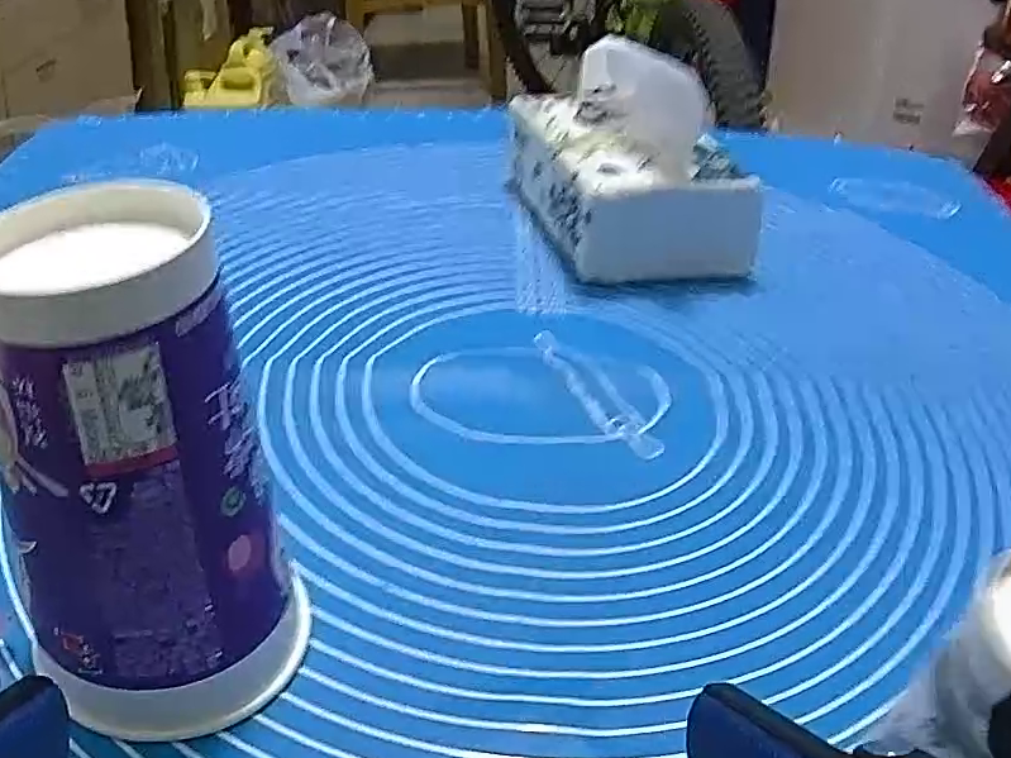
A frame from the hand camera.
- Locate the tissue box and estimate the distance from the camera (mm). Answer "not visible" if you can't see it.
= [630, 194], 392 millimetres
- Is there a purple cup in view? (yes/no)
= Yes
